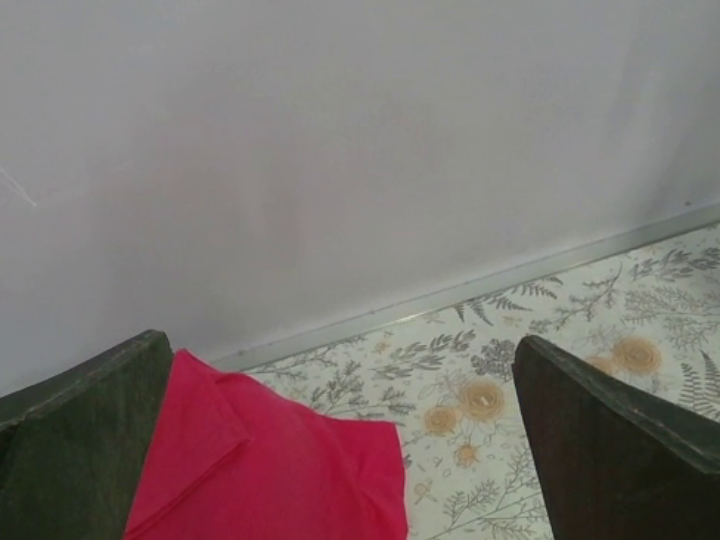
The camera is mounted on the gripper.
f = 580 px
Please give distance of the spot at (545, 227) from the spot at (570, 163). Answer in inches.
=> A string stretched from the spot at (545, 227) to the spot at (570, 163) would measure 3.2 in.
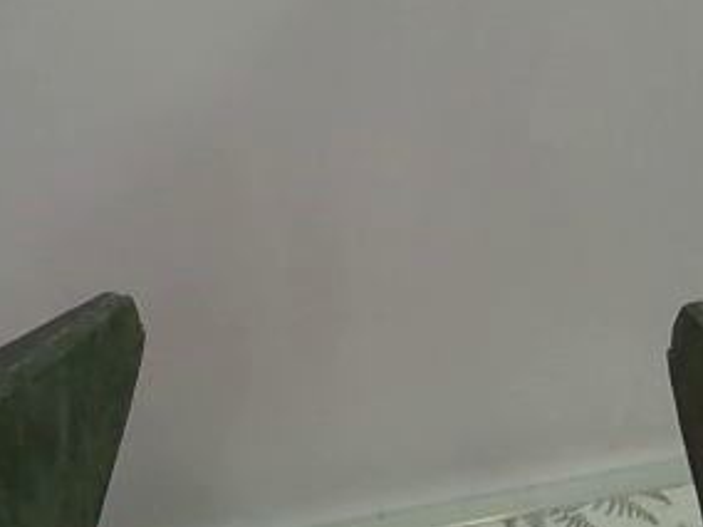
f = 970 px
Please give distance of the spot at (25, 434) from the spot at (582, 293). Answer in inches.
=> A string stretched from the spot at (25, 434) to the spot at (582, 293) would measure 20.3 in.
